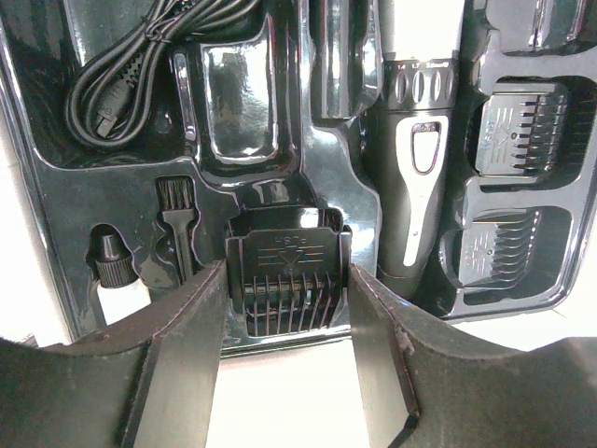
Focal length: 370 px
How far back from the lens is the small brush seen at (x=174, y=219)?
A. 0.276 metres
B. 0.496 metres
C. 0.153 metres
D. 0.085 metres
C. 0.153 metres
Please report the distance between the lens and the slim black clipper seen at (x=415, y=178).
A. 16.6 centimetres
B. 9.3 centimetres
A. 16.6 centimetres
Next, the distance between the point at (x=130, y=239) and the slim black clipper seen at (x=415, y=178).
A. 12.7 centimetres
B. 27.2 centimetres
A. 12.7 centimetres
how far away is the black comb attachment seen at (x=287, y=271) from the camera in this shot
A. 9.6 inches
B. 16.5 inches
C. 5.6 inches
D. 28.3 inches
C. 5.6 inches
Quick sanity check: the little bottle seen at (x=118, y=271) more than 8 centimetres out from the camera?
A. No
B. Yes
B. Yes
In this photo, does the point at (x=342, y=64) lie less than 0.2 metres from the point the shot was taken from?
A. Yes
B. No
A. Yes
